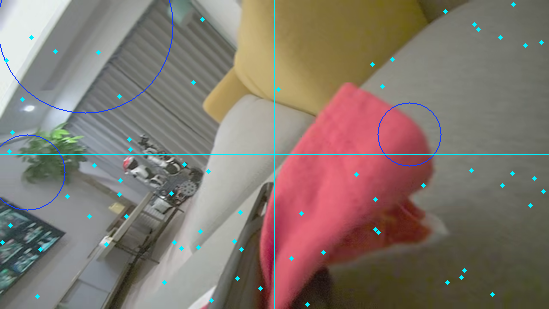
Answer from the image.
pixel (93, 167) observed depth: 336 centimetres.
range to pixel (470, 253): 12 centimetres.
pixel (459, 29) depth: 29 centimetres.
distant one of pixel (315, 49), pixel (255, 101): Pixel (255, 101).
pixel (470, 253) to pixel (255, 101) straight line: 161 centimetres.
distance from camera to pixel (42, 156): 246 centimetres.
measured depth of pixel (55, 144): 257 centimetres.
